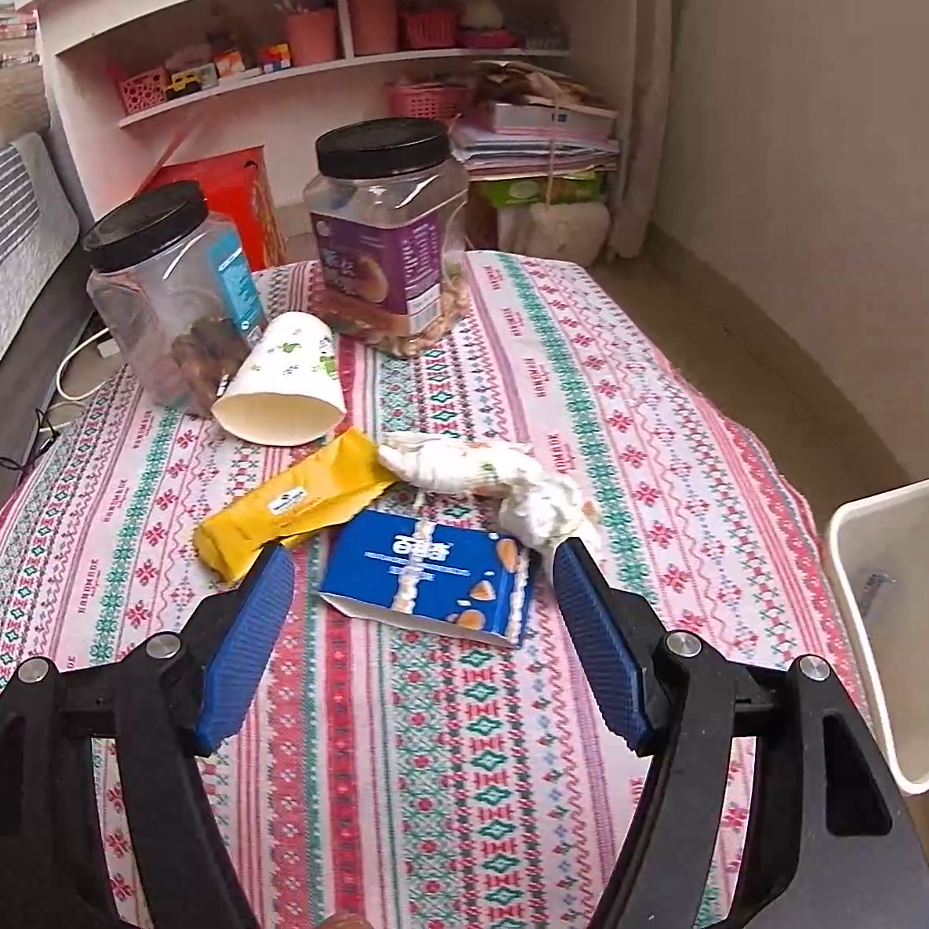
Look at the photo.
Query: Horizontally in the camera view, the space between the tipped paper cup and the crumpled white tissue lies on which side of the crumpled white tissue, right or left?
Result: left
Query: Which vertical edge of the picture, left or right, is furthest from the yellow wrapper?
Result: right
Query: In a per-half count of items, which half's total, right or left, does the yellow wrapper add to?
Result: left
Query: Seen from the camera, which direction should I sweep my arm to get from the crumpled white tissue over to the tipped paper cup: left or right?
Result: left
